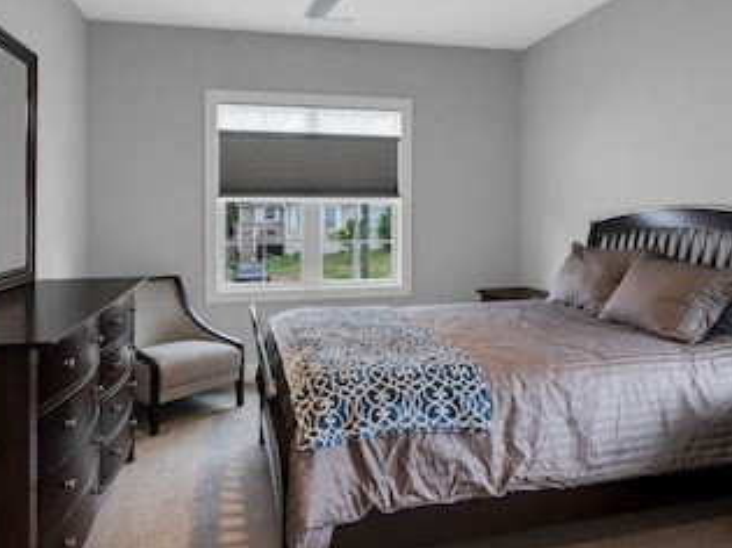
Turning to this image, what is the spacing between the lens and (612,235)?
4.25 meters

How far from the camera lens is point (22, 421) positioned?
187 cm

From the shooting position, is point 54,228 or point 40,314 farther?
point 54,228

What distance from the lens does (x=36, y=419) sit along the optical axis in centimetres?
193

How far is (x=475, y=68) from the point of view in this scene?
17.8 feet

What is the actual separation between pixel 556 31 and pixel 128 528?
14.3 ft

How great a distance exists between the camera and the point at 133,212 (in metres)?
4.88

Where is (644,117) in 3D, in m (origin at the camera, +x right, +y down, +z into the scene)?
(1.74, -0.98, 3.95)

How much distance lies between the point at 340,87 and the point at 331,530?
12.2 ft

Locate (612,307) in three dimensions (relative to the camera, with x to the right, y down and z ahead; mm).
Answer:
(1297, 168, 3413)

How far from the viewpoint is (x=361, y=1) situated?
4.17 meters

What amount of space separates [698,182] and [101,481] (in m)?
3.35

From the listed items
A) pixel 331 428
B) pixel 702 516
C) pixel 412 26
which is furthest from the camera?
pixel 412 26

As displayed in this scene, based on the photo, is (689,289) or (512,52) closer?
(689,289)

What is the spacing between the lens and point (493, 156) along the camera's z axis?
18.1ft

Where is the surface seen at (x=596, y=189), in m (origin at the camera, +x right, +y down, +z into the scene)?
(1.62, -0.60, 4.50)

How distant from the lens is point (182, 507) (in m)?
3.08

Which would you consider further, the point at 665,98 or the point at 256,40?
the point at 256,40

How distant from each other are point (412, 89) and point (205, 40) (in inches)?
66.1

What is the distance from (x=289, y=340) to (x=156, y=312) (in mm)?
1995

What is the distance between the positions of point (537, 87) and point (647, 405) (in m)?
3.34

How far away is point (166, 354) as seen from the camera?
4163 mm

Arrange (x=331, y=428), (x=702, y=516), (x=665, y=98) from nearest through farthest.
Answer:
(x=331, y=428) < (x=702, y=516) < (x=665, y=98)
